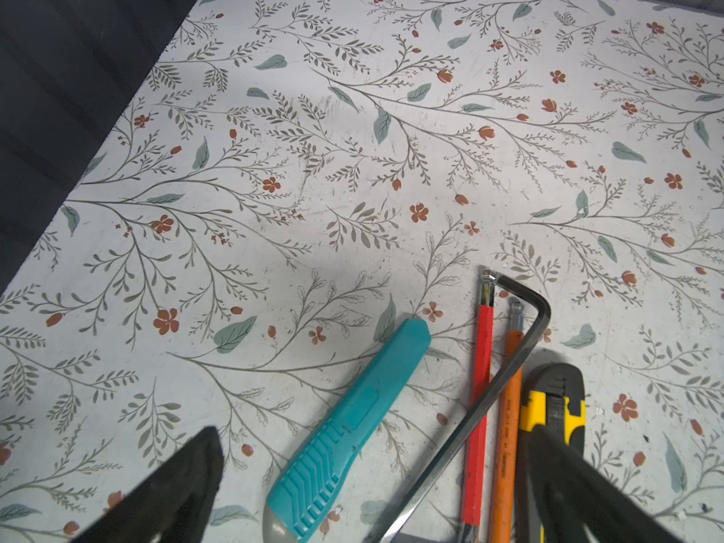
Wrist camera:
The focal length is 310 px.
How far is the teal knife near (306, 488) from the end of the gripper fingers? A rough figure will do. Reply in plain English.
roughly 12 cm
